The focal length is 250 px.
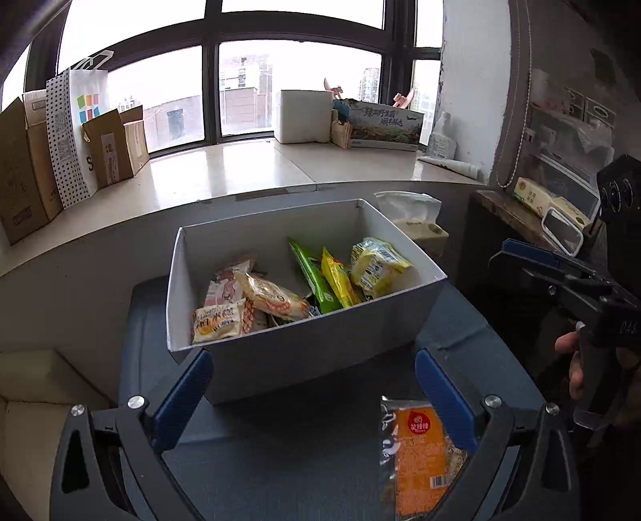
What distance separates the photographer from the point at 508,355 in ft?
0.969

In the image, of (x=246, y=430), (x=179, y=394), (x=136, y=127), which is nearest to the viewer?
(x=179, y=394)

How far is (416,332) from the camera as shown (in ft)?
1.023

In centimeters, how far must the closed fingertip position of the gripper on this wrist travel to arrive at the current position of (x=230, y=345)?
8.7

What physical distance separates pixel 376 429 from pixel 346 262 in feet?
0.944

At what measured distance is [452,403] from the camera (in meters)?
0.071

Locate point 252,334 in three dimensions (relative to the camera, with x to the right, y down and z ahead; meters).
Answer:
(-0.049, 0.044, 0.185)

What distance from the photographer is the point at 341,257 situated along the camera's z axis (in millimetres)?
433

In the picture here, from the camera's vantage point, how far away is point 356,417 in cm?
24.4

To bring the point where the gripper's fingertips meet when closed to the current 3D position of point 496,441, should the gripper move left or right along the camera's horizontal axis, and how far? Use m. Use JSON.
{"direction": "right", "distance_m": 0.052}

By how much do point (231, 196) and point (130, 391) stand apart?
333 millimetres

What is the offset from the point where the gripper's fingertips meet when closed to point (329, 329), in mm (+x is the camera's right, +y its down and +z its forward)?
(13, 11, 87)

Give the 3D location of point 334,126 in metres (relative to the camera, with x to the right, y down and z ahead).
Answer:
(0.057, -0.463, 0.650)

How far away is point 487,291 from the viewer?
1.046m

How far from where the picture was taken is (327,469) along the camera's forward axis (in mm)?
197

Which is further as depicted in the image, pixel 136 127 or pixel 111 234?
pixel 136 127

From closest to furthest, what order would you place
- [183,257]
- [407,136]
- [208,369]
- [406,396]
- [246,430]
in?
[208,369]
[246,430]
[406,396]
[183,257]
[407,136]

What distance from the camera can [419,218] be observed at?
0.412 meters

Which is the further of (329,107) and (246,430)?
(329,107)

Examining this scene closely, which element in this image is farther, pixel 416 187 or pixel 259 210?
pixel 416 187

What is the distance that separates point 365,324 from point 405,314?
5.5cm

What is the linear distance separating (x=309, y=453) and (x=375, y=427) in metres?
0.079

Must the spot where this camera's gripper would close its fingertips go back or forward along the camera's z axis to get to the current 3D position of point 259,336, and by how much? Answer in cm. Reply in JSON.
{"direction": "forward", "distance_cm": 5.8}

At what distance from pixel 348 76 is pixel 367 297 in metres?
0.944

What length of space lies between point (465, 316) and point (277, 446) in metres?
0.347

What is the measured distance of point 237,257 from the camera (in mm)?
358

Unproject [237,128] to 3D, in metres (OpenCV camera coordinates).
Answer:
(-0.292, -0.556, 0.761)
